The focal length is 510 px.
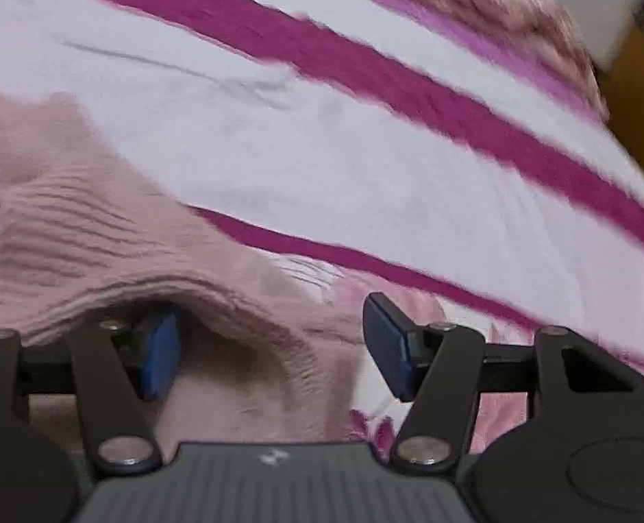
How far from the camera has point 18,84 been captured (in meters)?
0.234

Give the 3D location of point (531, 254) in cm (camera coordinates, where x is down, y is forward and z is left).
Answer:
(-0.1, 34.3, -14.9)

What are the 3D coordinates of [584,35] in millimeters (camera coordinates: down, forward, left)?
(-917, 1835, -1166)

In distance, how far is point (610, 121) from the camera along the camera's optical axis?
5.766 ft

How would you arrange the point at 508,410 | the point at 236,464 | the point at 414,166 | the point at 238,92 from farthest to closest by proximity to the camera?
the point at 414,166 > the point at 238,92 > the point at 508,410 > the point at 236,464

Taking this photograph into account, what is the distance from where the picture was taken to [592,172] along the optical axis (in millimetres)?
611

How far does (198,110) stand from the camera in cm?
28.8

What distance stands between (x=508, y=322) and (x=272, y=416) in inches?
6.89

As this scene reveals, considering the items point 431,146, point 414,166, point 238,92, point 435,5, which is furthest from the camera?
point 435,5

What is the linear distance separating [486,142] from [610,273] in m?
0.180

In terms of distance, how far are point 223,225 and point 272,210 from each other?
3.2 centimetres

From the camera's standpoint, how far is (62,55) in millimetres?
269

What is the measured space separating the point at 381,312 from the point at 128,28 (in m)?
0.315

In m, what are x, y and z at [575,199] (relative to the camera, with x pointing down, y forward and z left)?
(-0.057, 0.490, -0.270)

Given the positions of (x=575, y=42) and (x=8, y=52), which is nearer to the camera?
(x=8, y=52)

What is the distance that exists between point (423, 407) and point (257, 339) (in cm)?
7.7

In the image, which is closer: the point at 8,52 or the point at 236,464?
the point at 236,464

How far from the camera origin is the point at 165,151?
0.251 m

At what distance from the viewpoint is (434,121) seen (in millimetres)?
457

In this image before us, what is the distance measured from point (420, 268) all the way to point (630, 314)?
21.7 centimetres

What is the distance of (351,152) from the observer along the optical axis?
1.093 ft

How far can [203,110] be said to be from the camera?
290 mm

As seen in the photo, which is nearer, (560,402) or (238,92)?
(560,402)
